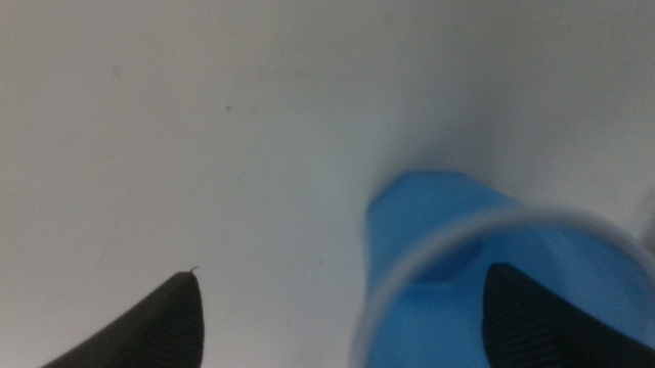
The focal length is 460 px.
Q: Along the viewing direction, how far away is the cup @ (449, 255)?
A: Around 179 mm.
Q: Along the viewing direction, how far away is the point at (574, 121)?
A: Around 165 mm.
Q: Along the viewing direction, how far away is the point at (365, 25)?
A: Around 153 mm.
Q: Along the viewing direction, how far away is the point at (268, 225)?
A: Around 171 mm.
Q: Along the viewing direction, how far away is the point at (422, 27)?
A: Around 154 mm.
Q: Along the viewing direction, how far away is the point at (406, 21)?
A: Around 153 mm.
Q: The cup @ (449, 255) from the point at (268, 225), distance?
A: Around 70 mm, point to point.
